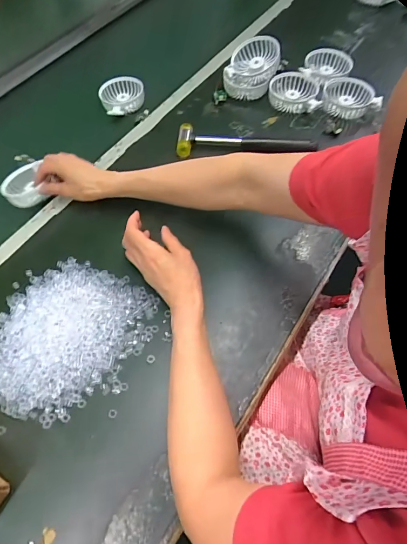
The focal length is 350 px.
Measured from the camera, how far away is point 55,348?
42.2cm

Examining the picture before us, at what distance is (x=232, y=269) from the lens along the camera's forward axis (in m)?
0.522

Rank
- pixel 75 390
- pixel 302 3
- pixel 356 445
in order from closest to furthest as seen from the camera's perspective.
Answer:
pixel 356 445 < pixel 75 390 < pixel 302 3

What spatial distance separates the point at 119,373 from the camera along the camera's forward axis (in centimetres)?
42.9

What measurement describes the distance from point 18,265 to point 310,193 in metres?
0.406

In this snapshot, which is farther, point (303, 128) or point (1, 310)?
point (303, 128)

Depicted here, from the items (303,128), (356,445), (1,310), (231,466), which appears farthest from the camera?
(303,128)

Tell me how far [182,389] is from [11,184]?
470 millimetres

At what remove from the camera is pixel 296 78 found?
2.222 ft

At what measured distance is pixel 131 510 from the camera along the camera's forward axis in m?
0.361

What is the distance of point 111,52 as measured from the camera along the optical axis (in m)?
1.125

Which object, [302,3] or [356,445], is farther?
[302,3]

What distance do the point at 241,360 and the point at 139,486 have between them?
0.174 m

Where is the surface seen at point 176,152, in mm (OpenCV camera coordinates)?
(-47, -207, 610)

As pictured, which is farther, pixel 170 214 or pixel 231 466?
pixel 170 214

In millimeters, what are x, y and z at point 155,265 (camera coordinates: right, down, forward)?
(-59, -8, 434)

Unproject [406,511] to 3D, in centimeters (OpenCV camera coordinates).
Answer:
(9.9, 11.6, 17.1)

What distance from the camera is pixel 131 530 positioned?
13.87 inches

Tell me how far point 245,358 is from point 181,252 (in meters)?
0.156

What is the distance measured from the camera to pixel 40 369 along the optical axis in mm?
416

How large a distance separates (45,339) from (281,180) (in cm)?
34.2

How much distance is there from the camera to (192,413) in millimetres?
358

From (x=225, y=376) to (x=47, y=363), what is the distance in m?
0.212
